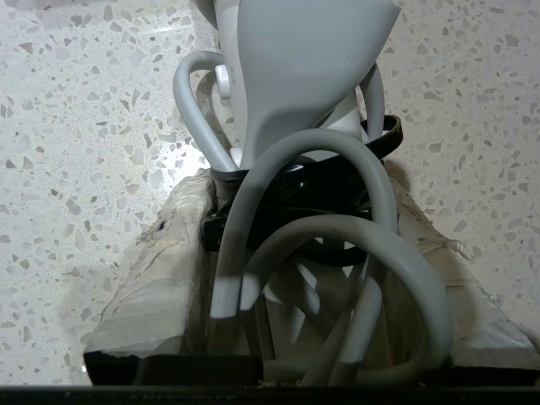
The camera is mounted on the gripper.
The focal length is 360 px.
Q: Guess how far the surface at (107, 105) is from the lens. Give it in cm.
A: 12.6 cm.
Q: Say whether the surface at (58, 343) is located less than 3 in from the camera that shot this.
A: No.
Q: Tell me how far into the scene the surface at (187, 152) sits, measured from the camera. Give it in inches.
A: 5.1 in.
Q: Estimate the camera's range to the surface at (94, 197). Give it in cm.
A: 12.6 cm.
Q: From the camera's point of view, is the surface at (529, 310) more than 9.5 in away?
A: No.
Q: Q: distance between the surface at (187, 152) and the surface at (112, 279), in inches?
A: 2.1 in.
